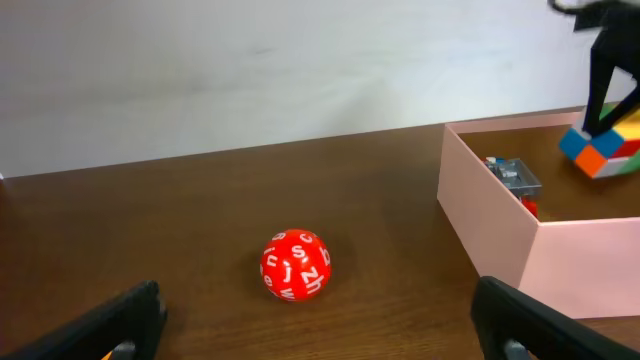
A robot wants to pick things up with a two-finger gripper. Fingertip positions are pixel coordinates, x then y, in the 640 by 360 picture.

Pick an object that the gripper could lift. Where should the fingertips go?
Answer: [[250, 271], [342, 270]]

